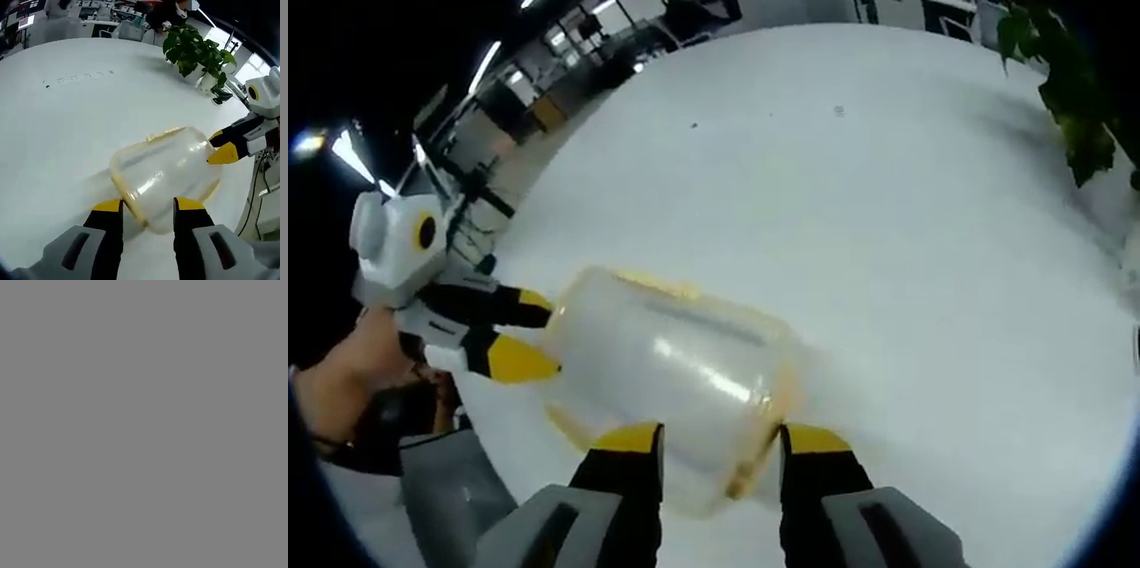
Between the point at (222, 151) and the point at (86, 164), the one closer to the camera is the point at (222, 151).
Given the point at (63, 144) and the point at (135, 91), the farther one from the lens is the point at (135, 91).
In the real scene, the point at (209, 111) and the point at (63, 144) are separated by 49 cm, point to point.
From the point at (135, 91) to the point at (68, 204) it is 31 cm.
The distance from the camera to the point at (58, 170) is 16 cm.
